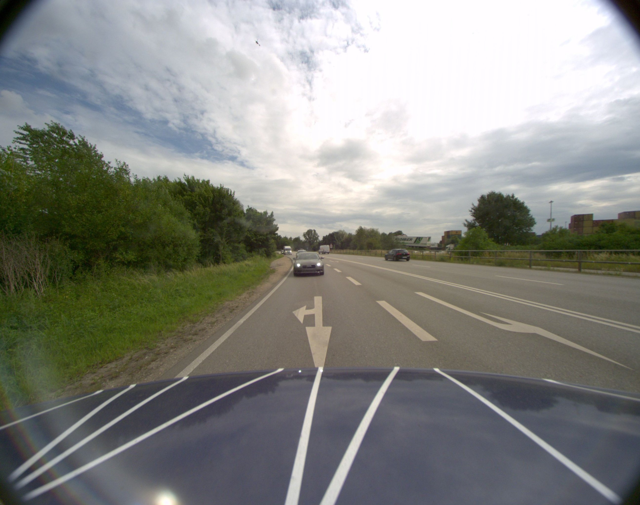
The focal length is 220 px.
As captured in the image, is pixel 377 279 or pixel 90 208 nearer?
pixel 90 208

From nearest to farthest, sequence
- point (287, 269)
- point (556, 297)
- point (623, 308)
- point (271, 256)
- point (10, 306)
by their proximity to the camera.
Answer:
point (10, 306)
point (623, 308)
point (556, 297)
point (287, 269)
point (271, 256)

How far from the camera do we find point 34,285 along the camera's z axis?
6.79m

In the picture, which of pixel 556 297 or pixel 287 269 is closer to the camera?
pixel 556 297

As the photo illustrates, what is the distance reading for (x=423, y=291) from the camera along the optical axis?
8.33m

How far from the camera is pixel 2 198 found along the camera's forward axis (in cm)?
727

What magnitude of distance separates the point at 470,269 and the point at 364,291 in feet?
35.6

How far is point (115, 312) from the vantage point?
5.47 m

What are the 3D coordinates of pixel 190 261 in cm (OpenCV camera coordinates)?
(-951, 48, 1631)

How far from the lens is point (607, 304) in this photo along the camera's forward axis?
589cm

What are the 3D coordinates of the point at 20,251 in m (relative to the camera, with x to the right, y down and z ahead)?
(-8.01, -0.09, 5.98)

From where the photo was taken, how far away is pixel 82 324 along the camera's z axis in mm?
4361

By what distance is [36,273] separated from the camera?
6.16 meters

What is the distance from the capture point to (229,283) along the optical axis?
38.7ft

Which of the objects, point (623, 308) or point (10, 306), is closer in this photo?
point (10, 306)

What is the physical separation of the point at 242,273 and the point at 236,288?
6.13 metres

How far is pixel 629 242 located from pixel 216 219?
3396cm

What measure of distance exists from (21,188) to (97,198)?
1.84 m

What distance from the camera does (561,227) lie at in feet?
111

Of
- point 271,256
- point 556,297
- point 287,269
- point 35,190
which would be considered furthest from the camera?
point 271,256

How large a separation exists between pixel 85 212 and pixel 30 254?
243 centimetres

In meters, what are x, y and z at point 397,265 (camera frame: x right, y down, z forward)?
(7.05, 0.95, 20.81)

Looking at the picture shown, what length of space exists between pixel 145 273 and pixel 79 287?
341 centimetres
